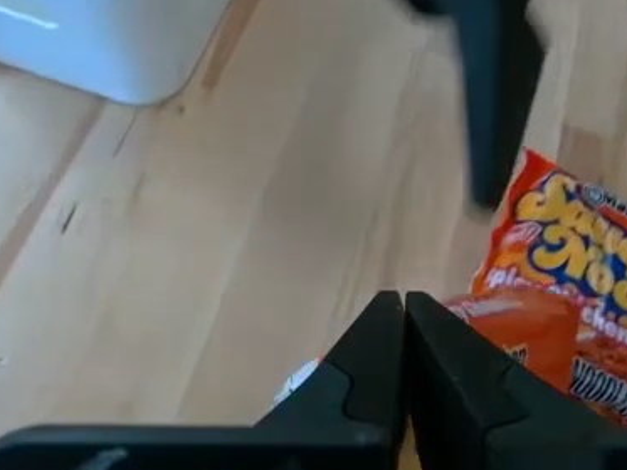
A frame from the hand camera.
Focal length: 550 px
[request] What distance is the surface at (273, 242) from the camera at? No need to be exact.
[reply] 0.25 m
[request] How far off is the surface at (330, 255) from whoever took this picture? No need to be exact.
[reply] 0.25 m
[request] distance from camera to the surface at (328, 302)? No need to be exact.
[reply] 0.24 m
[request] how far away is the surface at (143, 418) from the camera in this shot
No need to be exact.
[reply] 0.22 m
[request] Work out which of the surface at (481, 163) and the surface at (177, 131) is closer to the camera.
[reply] the surface at (481, 163)
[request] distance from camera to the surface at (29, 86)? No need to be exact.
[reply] 0.27 m
